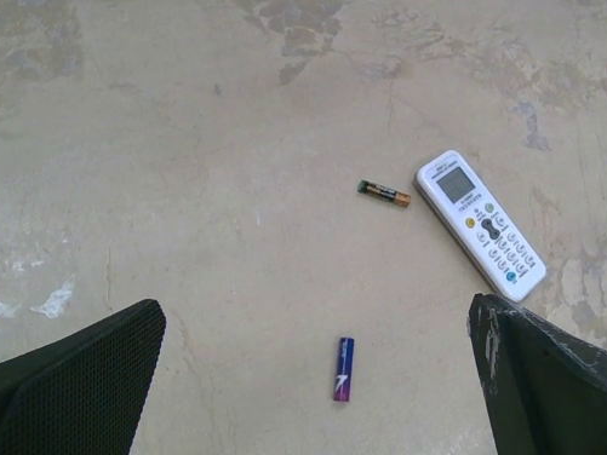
**Question:** Roughly how long would you say the small white oblong remote control at (465, 206) is? [cm]
**Answer:** Approximately 13.0 cm

**Question:** Which is more close to camera, the purple-blue battery at (344, 367) or the small white oblong remote control at (465, 206)?
**Answer:** The purple-blue battery

**Question:** The small white oblong remote control at (465, 206) is how far from the purple-blue battery at (344, 367)? [cm]
**Answer:** Approximately 16.1 cm

